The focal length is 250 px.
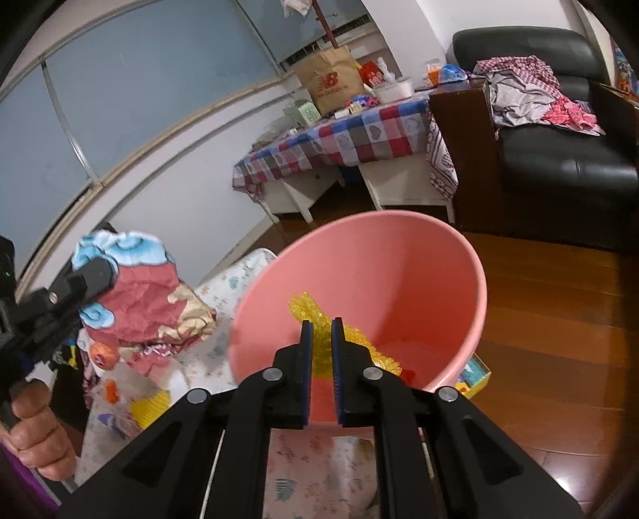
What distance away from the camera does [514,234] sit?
67.5 cm

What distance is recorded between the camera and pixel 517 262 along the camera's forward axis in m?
0.623

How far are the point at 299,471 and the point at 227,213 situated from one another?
5.282ft

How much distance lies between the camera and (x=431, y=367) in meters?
0.289

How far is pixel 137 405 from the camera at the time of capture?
201 mm

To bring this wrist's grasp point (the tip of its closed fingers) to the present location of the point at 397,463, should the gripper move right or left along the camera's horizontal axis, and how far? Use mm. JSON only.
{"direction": "right", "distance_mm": 17}

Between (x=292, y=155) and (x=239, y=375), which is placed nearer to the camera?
(x=239, y=375)

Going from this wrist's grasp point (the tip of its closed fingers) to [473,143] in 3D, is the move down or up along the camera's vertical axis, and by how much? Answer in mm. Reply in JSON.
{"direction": "up", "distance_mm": 398}

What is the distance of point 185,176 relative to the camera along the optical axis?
4.254ft

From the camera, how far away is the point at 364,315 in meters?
0.349

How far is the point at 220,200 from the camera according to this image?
4.906 ft

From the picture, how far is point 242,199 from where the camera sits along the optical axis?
1608 mm

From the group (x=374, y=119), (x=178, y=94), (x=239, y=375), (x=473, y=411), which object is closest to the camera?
(x=473, y=411)

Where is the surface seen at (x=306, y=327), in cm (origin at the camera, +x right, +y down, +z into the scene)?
(-0.7, 3.0, 11.3)

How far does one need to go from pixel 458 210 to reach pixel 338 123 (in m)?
0.571

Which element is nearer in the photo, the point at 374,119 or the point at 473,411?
the point at 473,411

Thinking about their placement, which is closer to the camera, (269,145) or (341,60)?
(341,60)

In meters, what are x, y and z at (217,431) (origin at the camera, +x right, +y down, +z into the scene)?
(-0.034, 0.055, 0.062)

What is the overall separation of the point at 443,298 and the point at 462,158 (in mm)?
620

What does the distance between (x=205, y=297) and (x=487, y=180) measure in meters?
0.825

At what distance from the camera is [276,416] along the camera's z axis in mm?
65

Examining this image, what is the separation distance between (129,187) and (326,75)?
1236 millimetres

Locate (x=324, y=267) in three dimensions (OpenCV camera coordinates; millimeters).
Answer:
(4, 5, 296)

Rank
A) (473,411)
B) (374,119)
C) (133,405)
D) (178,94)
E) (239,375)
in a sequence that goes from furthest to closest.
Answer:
(178,94)
(374,119)
(133,405)
(239,375)
(473,411)

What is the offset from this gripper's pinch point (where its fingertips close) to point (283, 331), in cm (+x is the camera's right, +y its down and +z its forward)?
(-4.3, 4.0, 13.8)

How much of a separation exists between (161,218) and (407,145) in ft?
4.443

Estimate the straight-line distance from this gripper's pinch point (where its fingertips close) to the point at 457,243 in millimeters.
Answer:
131
